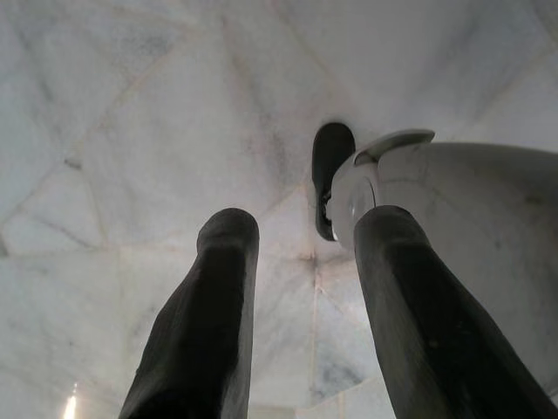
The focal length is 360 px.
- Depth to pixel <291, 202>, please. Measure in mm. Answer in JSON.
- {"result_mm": 602}
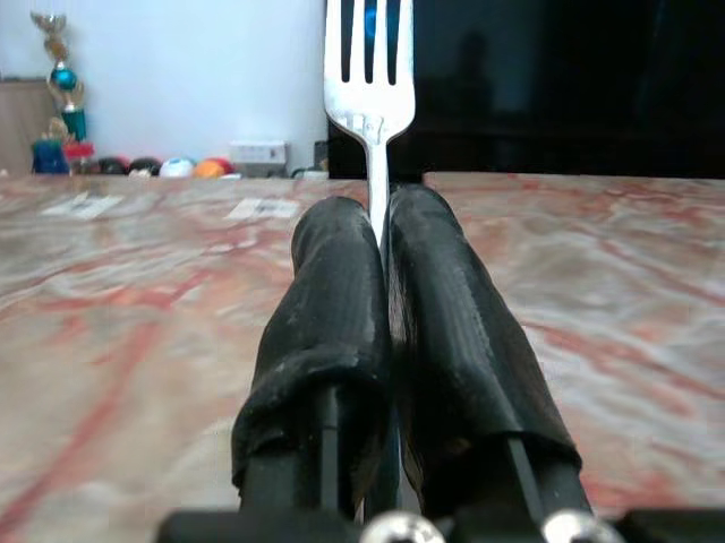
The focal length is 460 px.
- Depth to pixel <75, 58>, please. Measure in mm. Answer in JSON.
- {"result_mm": 1294}
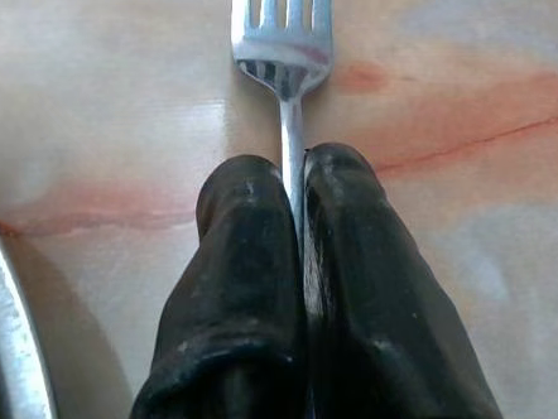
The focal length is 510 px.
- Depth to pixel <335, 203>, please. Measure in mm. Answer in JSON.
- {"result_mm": 81}
